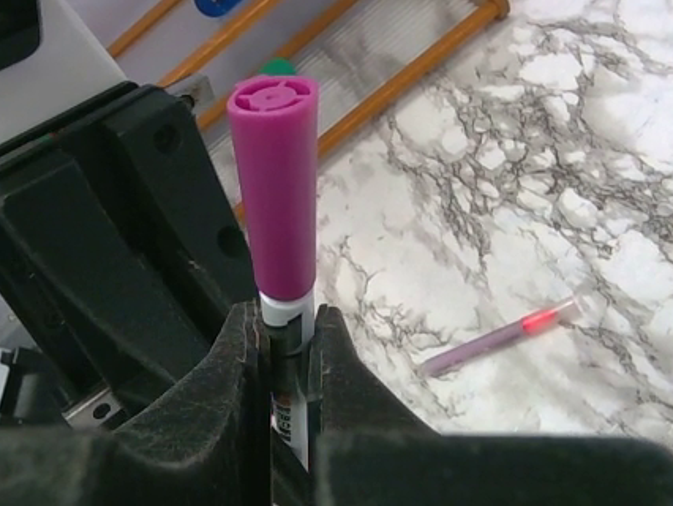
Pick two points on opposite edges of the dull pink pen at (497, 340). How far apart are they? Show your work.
Real span ≈ 12.3 cm
Opposite edges: (421, 374), (577, 305)
Apparent span = √((577 − 421)² + (374 − 305)²) = 171 px
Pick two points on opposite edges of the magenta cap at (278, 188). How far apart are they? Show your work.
Real span ≈ 1.2 cm
Opposite edges: (240, 188), (315, 188)
Apparent span = 315 − 240 = 75 px
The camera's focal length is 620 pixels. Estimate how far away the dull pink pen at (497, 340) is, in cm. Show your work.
Distance from the camera = focal length × real span / apparent span = 620 × 12.3 / 171 = 44.6 cm
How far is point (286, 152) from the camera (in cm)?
8.8
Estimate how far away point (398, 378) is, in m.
0.477
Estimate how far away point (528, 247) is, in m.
0.476
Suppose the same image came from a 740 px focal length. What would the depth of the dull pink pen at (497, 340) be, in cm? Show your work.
Distance from the camera = focal length × real span / apparent span = 740 × 12.3 / 171 = 53.2 cm
